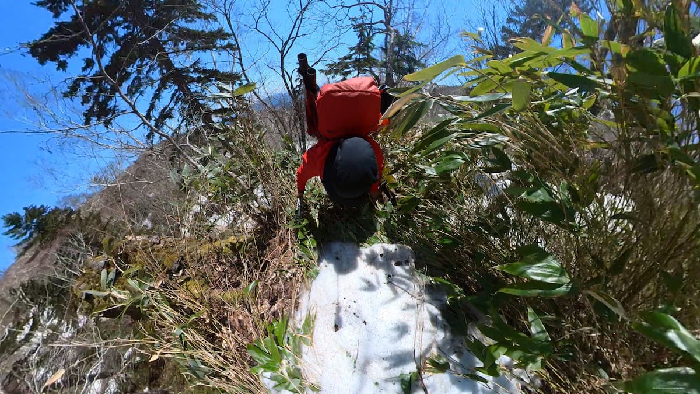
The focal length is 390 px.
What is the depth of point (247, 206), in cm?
219.0
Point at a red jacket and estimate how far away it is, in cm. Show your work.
Location: (319, 162)
Opposite edges: (298, 166), (384, 156)
Apparent span = sqrt((384 - 298)^2 + (166 - 156)^2) = 87 px
True span: about 40.1 cm
Distance = focal length * true span / apparent span = 390 * 40.1 / 87 = 179.8 cm
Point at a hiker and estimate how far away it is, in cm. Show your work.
Location: (344, 141)
Opposite edges: (339, 204), (353, 77)
Apparent span = sqrt((353 - 339)^2 + (204 - 77)^2) = 128 px
True span: about 55.9 cm
Distance = focal length * true span / apparent span = 390 * 55.9 / 128 = 170.3 cm
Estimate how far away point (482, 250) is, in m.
1.522
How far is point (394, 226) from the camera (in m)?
1.980
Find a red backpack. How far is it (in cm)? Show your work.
Location: (345, 109)
Opposite edges: (307, 125), (381, 94)
Apparent span = sqrt((381 - 307)^2 + (125 - 94)^2) = 80 px
True span: about 34.4 cm
Distance = focal length * true span / apparent span = 390 * 34.4 / 80 = 167.7 cm
